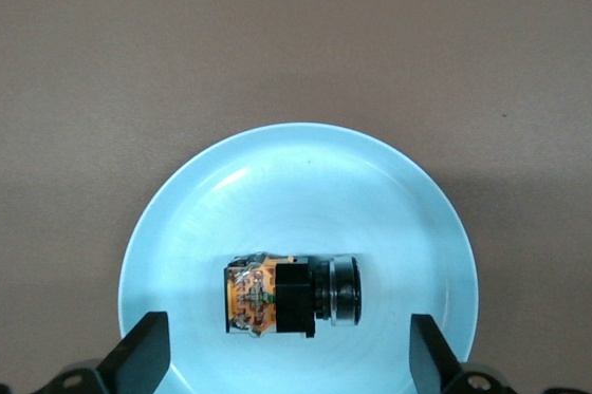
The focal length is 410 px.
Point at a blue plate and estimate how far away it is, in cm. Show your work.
Pixel: (294, 188)
Edges: (121, 277), (476, 277)
Size in pixels = 476 - 121 = 355 px
Real size: about 18.5 cm
Distance = focal length * real size / size in pixels = 410 * 18.5 / 355 = 21.4 cm
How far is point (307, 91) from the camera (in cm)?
23.0
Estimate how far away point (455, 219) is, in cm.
21.6
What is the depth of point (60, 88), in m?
0.222
